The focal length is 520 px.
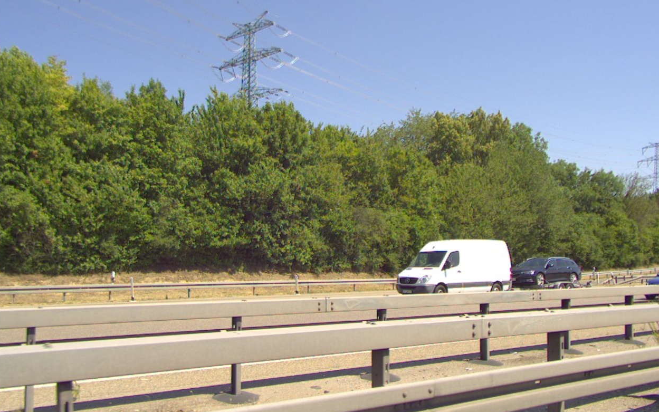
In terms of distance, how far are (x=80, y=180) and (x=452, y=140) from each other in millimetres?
45637

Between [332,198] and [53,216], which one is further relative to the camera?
[332,198]

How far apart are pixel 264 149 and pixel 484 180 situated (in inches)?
1066

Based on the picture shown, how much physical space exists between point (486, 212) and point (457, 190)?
11.7 ft

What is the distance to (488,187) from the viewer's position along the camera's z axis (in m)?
52.1

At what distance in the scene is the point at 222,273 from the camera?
31.6m

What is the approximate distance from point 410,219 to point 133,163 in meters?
23.9

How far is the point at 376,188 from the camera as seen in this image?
4552 centimetres

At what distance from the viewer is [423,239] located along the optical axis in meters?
47.3

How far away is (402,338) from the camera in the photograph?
11.6 feet

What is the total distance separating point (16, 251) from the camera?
78.7ft

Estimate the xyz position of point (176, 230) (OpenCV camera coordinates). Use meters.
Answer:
(-8.88, 1.37, 29.34)

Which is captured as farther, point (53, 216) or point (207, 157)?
point (207, 157)

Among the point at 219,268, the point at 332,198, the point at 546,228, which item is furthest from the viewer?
the point at 546,228

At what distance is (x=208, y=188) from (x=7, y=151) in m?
11.4

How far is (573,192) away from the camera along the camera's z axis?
7819cm

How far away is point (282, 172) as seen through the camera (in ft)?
110

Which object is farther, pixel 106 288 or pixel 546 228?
pixel 546 228

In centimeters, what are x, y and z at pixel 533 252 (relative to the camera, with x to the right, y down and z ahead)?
(2252, 508, 6042)

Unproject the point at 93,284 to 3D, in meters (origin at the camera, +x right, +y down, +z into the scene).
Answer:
(-10.47, 3.32, 21.93)

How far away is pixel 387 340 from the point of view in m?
3.47

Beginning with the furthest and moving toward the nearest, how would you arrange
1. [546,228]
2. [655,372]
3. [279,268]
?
1. [546,228]
2. [279,268]
3. [655,372]

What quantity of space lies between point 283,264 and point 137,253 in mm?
10707
